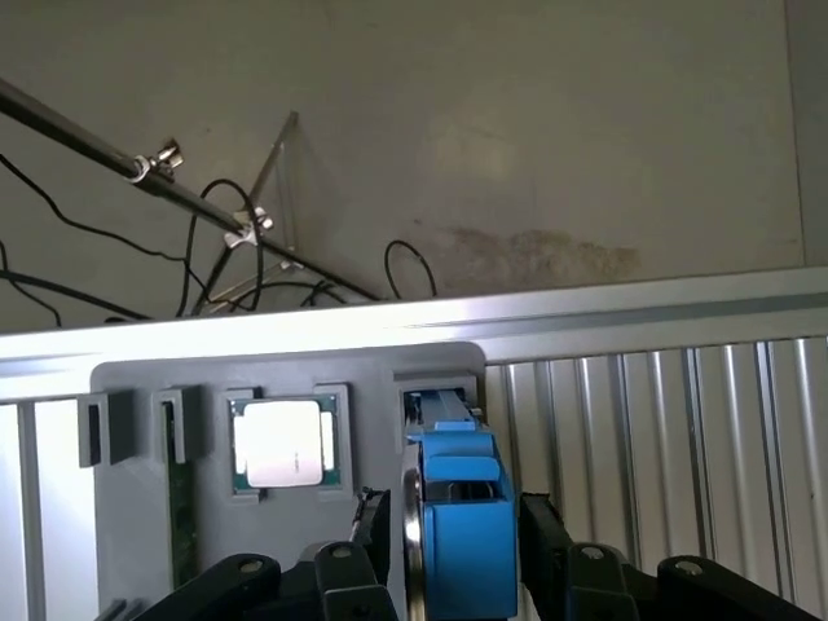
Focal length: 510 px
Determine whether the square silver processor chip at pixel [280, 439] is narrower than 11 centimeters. yes
